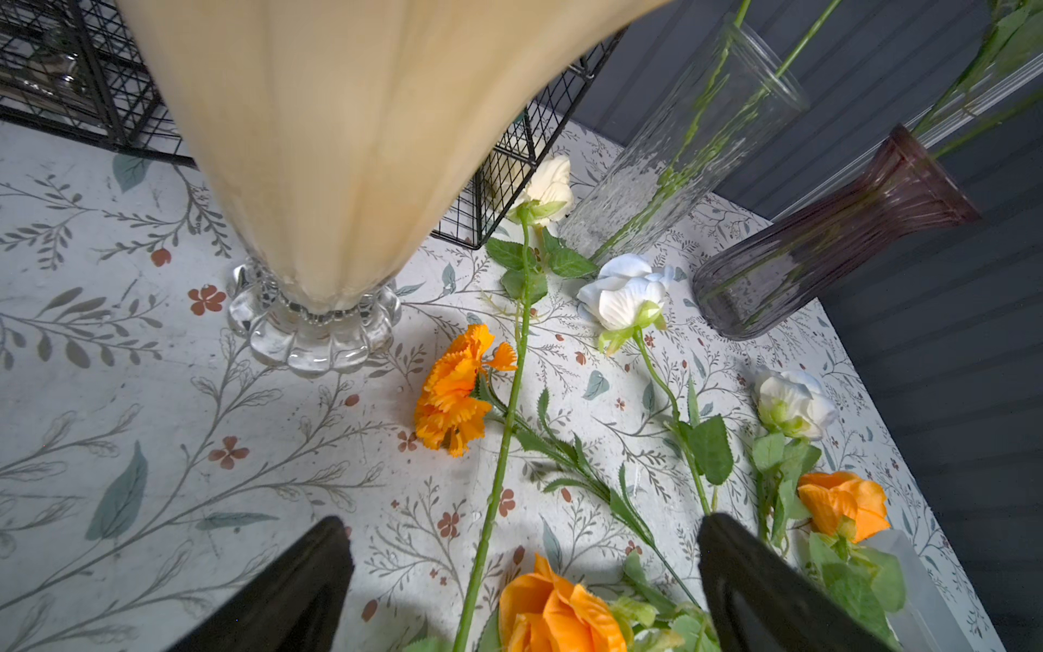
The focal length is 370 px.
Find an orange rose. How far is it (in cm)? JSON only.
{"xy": [552, 616], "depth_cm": 17.3}
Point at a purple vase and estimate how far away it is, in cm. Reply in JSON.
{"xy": [758, 281], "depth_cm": 39.5}
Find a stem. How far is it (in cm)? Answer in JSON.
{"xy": [523, 340], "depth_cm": 27.1}
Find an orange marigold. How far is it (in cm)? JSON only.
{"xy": [451, 413], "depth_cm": 20.2}
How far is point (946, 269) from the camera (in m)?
0.542
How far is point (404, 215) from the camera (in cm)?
12.5
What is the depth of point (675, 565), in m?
0.262
